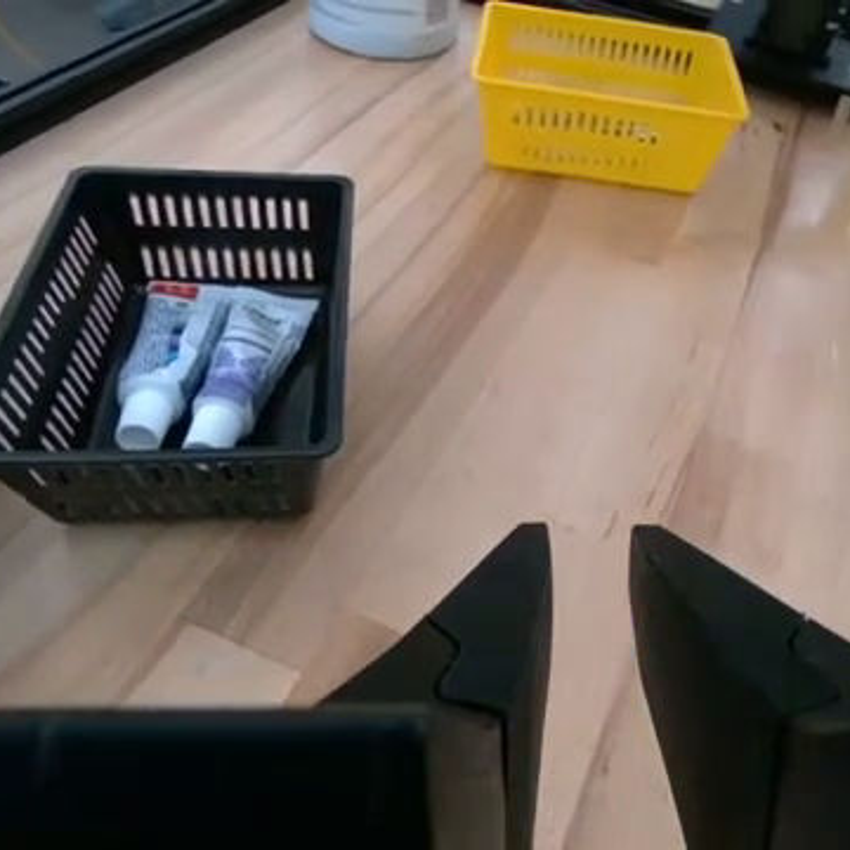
Operator: If I widen the canvas only on the side where the white toothpaste tube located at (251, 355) lies relative to the gripper, do I extend the left or right edge?
Robot: left
Operator: To push the white toothpaste tube off the nearer of the photo's left and right edges, which side of it do I poke, left or right?
Robot: right
